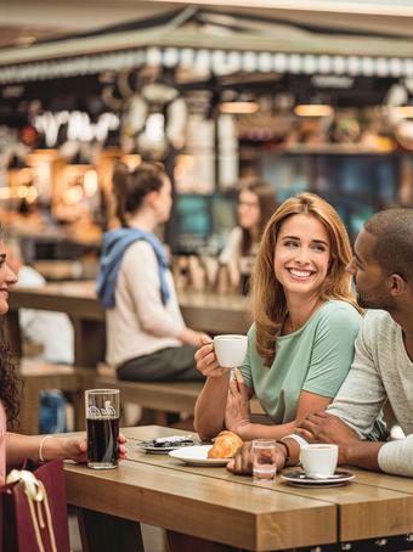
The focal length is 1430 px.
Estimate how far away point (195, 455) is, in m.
3.572
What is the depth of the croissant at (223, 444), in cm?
358.4
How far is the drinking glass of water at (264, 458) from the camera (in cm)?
328.7
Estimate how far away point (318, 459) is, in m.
3.234
